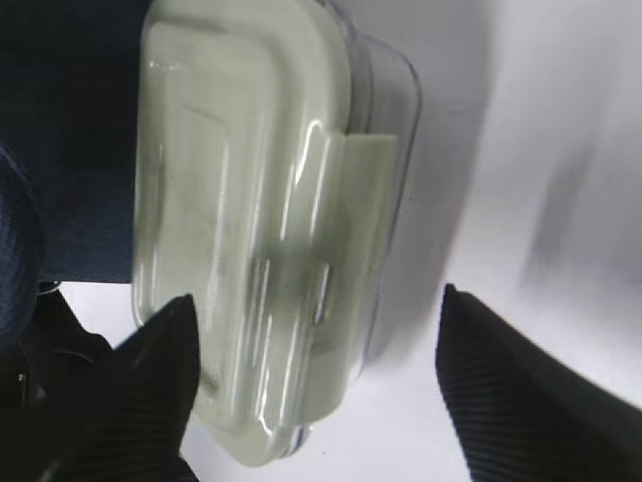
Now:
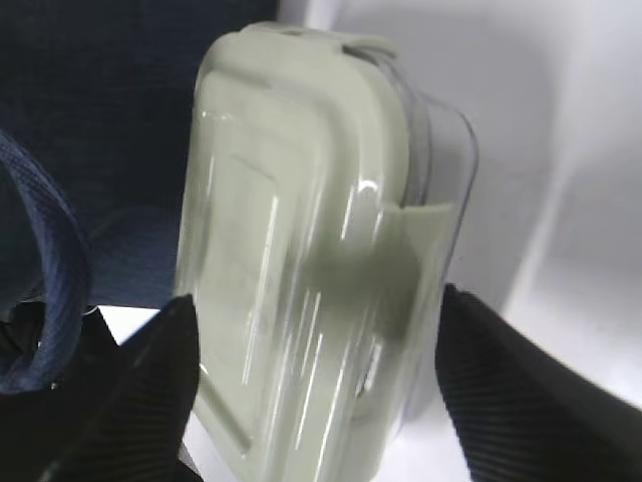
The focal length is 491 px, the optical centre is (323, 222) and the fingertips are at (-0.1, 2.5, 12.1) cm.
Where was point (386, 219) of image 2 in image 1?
[331, 146]
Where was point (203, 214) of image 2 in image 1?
[157, 170]
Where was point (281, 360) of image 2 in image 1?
[241, 302]
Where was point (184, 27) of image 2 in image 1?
out of view
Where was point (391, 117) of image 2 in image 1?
[332, 48]
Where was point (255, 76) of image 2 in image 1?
[201, 21]
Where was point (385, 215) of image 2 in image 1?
[330, 143]
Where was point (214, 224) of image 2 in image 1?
[168, 178]
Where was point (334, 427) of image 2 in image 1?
[296, 359]
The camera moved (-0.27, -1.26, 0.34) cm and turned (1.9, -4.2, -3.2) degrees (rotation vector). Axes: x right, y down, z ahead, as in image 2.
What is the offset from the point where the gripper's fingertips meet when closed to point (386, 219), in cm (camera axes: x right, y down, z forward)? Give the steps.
Match in image 1: (331, 146)
Lens distortion: small
Without the rotation = (331, 146) rotated by (-1.9, 4.2, 3.2) degrees = (371, 164)
Disparity in y = 164 - 219 = -55 px
Pixels from centre = 164 - 222 = -58 px
Depth = (focal length × move down - pixels from centre × move ahead) / disparity = (491 × (-1.26) - (-58) × 0.34) / (-55) = (-618.66 - (-19.72)) / (-55) = -598.94 / (-55) = 10.9 cm
Right of the camera = (x - centre x) × depth / focal length = (386 - 323) × 10.9 / 491 = 1.4 cm
Down from the camera = (y - centre y) × depth / focal length = (219 - 222) × 10.9 / 491 = -0.1 cm
Offset = (right, down, depth) - fingertips = (1.4, -0.1, 10.9) - (-0.1, 2.5, 12.1) = (1.5, -2.6, -1.2) cm
Is that point where the fingertips would close? no
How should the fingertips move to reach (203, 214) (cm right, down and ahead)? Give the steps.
Match in image 1: (157, 170)
Lens distortion: small
Without the rotation = (157, 170) rotated by (-1.9, 4.2, 3.2) degrees = (199, 179)
Disparity in y = 179 - 214 = -35 px
Pixels from centre = 179 - 222 = -43 px
Depth = (focal length × move down - pixels from centre × move ahead) / disparity = (491 × (-1.26) - (-43) × 0.34) / (-35) = (-618.66 - (-14.62)) / (-35) = -604.04 / (-35) = 17.3 cm
Right of the camera = (x - centre x) × depth / focal length = (203 - 323) × 17.3 / 491 = -4.2 cm
Down from the camera = (y - centre y) × depth / focal length = (214 - 222) × 17.3 / 491 = -0.3 cm
Offset = (right, down, depth) - fingertips = (-4.2, -0.3, 17.3) - (-0.1, 2.5, 12.1) = (-4.1, -2.8, 5.2) cm
Is that point where the fingertips would close? no
